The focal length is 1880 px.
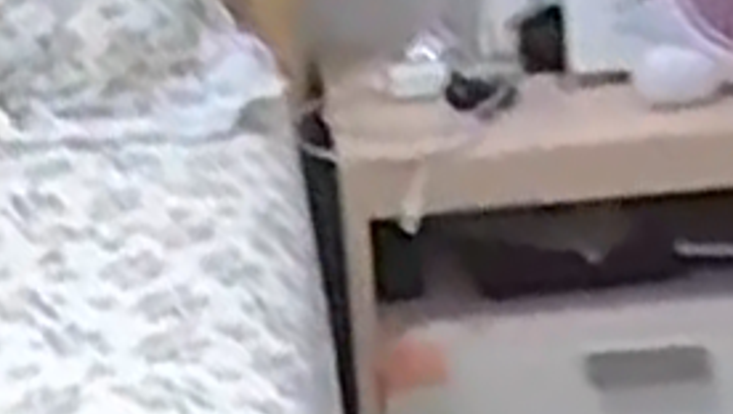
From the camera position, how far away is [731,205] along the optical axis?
4.966ft

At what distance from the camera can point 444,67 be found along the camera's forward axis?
62.09 inches

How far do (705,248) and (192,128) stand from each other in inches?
21.68

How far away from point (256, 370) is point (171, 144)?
1.019 ft

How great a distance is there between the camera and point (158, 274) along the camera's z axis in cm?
97.2

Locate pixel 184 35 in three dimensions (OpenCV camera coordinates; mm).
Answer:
(-123, -116, 1276)

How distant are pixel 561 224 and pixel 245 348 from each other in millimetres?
698

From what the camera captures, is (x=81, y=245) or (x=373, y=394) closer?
(x=81, y=245)

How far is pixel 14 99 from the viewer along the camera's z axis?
1234 mm

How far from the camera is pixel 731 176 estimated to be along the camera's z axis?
4.872 feet

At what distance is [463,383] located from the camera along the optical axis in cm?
151.5

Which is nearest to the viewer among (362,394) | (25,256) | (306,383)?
(306,383)

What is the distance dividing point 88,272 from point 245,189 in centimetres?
14.3

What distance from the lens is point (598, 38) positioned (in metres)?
1.541

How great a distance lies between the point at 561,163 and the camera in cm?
148.7

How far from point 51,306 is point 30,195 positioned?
0.619ft

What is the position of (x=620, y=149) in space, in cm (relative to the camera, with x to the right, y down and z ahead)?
(19.6, -4.4, 146.6)

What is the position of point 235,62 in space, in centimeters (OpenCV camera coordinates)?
(-8.8, -9.6, 125.4)

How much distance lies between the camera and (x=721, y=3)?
4.866 feet

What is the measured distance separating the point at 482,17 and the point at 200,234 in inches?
25.35

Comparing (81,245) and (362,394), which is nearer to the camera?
(81,245)

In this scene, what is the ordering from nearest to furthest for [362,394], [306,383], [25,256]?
[306,383] → [25,256] → [362,394]
